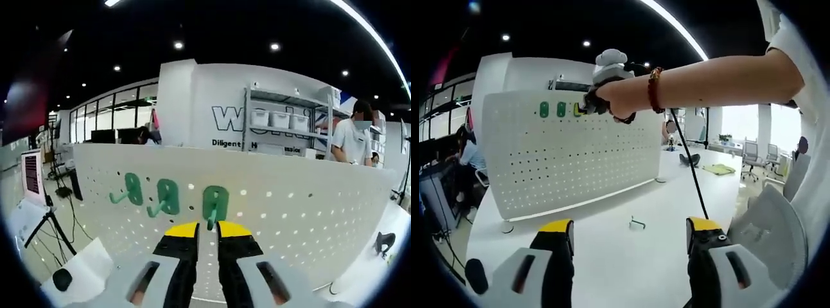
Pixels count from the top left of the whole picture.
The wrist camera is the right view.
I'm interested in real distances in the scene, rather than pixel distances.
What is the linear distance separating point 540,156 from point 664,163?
0.883 meters

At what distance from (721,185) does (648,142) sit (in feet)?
1.502

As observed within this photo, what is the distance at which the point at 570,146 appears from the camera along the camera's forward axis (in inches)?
14.85

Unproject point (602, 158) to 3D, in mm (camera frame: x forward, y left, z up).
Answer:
(459, 87, -3)

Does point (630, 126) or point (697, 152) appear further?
point (697, 152)

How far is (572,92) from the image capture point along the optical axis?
342 millimetres

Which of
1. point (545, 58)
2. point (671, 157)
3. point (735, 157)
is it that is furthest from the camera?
point (545, 58)

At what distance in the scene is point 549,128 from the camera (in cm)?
32.2

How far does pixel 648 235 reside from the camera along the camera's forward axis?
12.13 inches

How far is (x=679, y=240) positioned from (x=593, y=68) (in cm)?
341.9

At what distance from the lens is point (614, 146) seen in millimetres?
482

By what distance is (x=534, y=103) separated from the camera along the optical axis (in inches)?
10.89

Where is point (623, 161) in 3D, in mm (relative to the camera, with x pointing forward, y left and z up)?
(526, 16, -16)

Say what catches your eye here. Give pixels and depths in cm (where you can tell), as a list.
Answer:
- small metal clip [633, 221]: 33.8 cm
- beaded bracelet [655, 89]
- white table [612, 256]: 23.5 cm
- white pegboard [570, 154]: 38.2 cm

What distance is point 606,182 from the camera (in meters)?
0.489

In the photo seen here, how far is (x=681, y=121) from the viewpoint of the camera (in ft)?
15.379

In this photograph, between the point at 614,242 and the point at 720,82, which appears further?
the point at 614,242

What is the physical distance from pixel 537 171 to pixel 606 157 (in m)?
0.234
